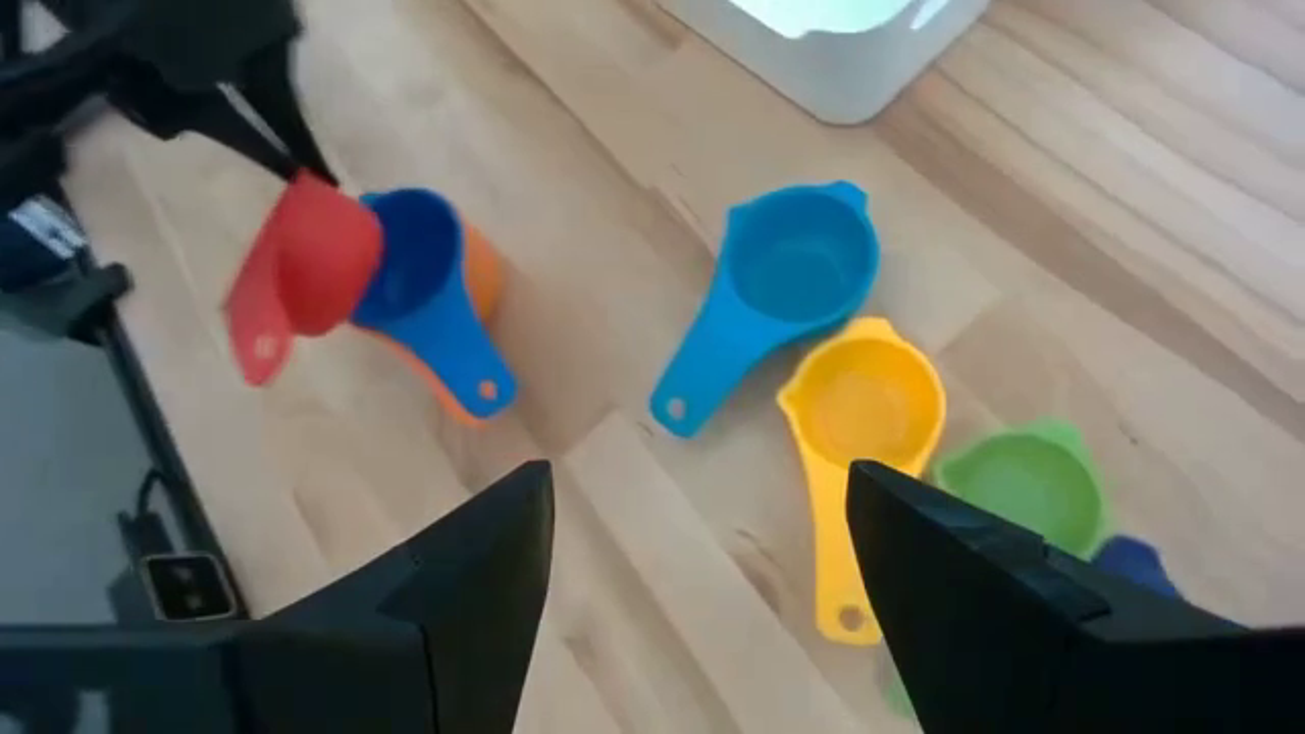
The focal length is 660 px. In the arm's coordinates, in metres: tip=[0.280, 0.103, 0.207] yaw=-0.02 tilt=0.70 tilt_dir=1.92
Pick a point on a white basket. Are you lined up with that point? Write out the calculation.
White basket: at (837, 51)
Where the gripper would land, going straight down: (806, 537)
Gap right in the image ≈ 0.032 m
Gap up in the image ≈ 0.220 m
Image right, in the arm's axes = (cos(yaw), sin(yaw)) = (cos(-0.02), sin(-0.02)) = (1.000, -0.020)
Image up, in the arm's axes = (-sin(yaw), cos(yaw)) = (0.020, 1.000)
Move = gap right × image right + gap up × image up = 0.032 × (1.000, -0.020) + 0.220 × (0.020, 1.000) = (0.036, 0.219) m
Target = tip + move = (0.280, 0.103) + (0.036, 0.219) = (0.316, 0.322) m
Distance to move = √(0.036² + 0.219²) = 0.222 m
Lined up (within 0.02 m)? 0.222 ≥ 0.02, so no
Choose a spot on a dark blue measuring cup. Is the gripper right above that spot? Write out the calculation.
Dark blue measuring cup: at (414, 308)
Where the gripper would land, going straight down: (806, 537)
Gap right in the image ≈ -0.185 m
Gap up in the image ≈ 0.112 m
Image right, in the arm's axes = (cos(yaw), sin(yaw)) = (cos(-0.02), sin(-0.02)) = (1.000, -0.020)
Image up, in the arm's axes = (-sin(yaw), cos(yaw)) = (0.020, 1.000)
Move = gap right × image right + gap up × image up = -0.185 × (1.000, -0.020) + 0.112 × (0.020, 1.000) = (-0.183, 0.116) m
Target = tip + move = (0.280, 0.103) + (-0.183, 0.116) = (0.097, 0.219) m
Distance to move = √((-0.183)² + 0.116²) = 0.217 m
Lined up (within 0.02 m)? 0.217 ≥ 0.02, so no
